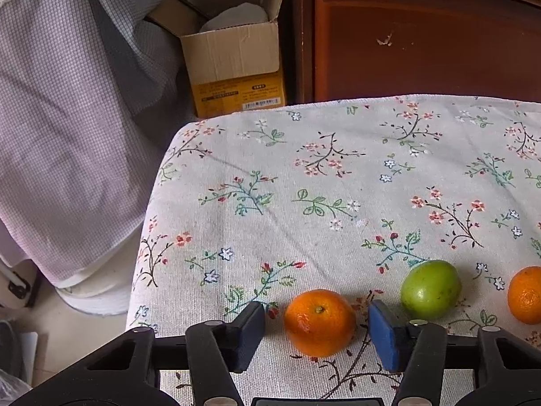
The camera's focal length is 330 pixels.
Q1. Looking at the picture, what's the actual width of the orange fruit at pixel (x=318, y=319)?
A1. Close to 3.2cm.

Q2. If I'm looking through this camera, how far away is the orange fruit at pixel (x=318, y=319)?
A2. Roughly 14.3cm.

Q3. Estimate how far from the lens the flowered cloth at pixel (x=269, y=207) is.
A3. Roughly 22.1cm from the viewpoint.

